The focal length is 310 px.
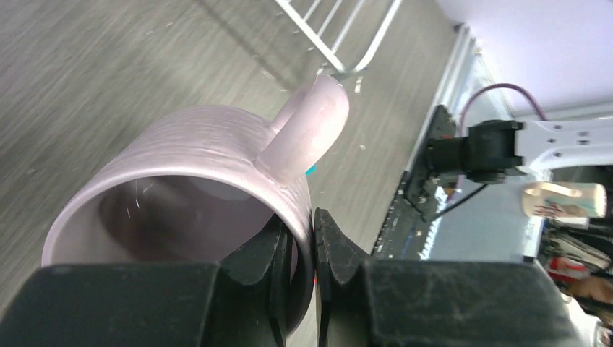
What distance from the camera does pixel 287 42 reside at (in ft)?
1.231

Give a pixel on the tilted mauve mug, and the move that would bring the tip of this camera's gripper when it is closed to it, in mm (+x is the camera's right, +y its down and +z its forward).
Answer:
(202, 144), offset (-33, -28, -41)

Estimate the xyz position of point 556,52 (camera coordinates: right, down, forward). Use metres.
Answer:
(0.496, -0.244, 0.612)

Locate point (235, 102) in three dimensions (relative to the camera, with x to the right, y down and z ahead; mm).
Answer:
(-76, -78, 333)

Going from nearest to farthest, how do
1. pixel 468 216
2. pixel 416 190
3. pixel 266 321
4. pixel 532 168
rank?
pixel 266 321
pixel 532 168
pixel 416 190
pixel 468 216

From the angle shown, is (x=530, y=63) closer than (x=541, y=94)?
Yes

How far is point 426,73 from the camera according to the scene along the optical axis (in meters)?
0.555

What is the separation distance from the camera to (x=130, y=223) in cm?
15.7

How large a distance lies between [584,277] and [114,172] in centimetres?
329.6

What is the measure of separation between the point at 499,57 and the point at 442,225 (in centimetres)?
40.4

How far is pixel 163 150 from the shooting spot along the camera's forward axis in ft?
0.337

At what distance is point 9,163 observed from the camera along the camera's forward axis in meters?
0.226

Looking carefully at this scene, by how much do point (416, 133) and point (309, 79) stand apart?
23.6cm

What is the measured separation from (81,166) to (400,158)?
41.9 centimetres

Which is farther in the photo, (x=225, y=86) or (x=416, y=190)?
(x=416, y=190)

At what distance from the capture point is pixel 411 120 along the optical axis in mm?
523

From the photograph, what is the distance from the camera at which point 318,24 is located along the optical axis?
406mm

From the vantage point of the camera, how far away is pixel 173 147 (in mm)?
105
